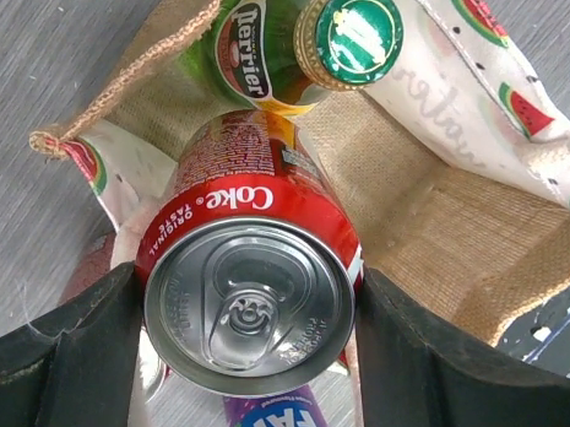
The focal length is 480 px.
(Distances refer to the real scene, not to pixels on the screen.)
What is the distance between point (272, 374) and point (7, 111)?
9.52 inches

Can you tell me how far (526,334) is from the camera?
16.40 inches

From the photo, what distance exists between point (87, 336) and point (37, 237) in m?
0.243

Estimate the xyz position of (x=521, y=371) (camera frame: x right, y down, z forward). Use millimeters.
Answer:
(36, 24, 74)

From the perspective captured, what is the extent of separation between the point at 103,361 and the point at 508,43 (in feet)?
0.576

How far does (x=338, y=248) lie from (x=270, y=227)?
0.019 metres

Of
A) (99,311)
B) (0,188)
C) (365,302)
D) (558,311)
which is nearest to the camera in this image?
(99,311)

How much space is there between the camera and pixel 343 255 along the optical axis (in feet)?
0.407

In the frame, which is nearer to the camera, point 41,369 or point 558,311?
point 41,369

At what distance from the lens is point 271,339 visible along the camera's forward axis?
0.129 metres

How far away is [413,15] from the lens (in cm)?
19.6

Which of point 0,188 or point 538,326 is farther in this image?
point 538,326

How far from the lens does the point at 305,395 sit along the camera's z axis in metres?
0.322

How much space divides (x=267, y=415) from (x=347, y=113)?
0.199 metres

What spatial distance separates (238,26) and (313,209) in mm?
97

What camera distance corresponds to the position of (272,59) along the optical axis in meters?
0.172

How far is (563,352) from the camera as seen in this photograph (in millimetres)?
430

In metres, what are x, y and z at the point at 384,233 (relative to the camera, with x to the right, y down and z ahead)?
(0.067, 0.014, 0.332)

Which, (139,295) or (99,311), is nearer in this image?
(99,311)

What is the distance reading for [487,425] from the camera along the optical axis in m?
0.063

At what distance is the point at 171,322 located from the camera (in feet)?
0.412

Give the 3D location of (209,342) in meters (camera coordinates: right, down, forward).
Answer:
(-0.020, 0.035, 0.128)

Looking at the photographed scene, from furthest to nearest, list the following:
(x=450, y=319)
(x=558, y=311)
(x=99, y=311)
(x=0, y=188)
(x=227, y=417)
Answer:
(x=558, y=311) > (x=227, y=417) > (x=0, y=188) > (x=450, y=319) > (x=99, y=311)
